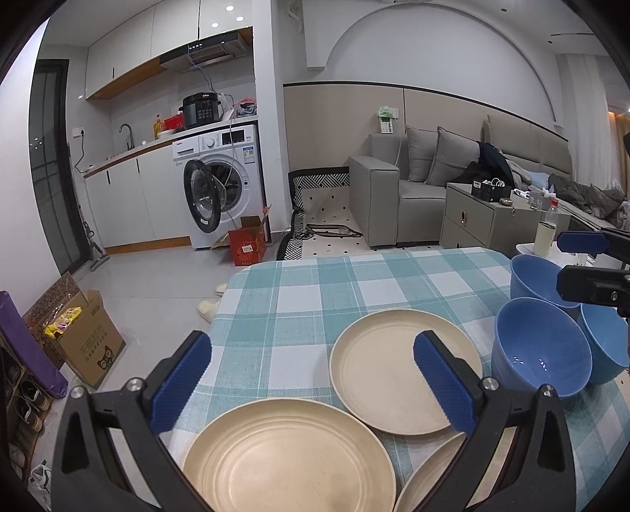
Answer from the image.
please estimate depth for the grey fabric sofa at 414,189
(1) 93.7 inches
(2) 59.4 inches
2
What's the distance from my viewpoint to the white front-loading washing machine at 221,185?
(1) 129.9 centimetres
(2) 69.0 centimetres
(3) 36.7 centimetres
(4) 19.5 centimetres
1
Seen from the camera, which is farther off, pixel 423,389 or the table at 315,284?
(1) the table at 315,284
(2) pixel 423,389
1
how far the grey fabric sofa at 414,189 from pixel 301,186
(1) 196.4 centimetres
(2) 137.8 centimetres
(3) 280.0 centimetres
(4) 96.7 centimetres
4
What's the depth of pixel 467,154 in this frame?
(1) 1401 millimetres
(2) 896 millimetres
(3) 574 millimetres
1
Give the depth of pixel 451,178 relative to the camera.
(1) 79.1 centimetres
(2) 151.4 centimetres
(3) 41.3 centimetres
2
